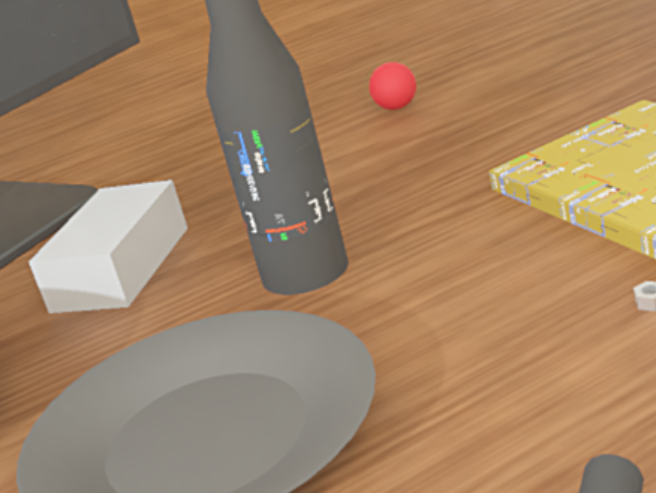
Are the camera and the spot at column 126, row 385 separated by more than 47 cm?
Answer: yes
Are the camera and the nut at column 650, row 295 separated by more than 40 cm?
Answer: yes
Are the camera and the block at column 110, row 247 separated by more than 43 cm?
Answer: yes
Are the camera and the spot at column 95, row 295 separated by more than 36 cm?
Answer: yes
Are the camera and the spot at column 559, row 255 separated by more than 110 cm?
Answer: no
Are the camera and the spot at column 140, row 294 separated by more than 30 cm?
Answer: yes
Along the optical axis, what's the offset from the spot at column 631, row 415 to the spot at column 253, row 240? Answer in cm. Tell me briefly.
Answer: 17.8 cm.
In this picture, how far from the camera is the spot at column 89, row 209? Answer in cm. Tell me briefly.
Answer: Depth: 78.1 cm.
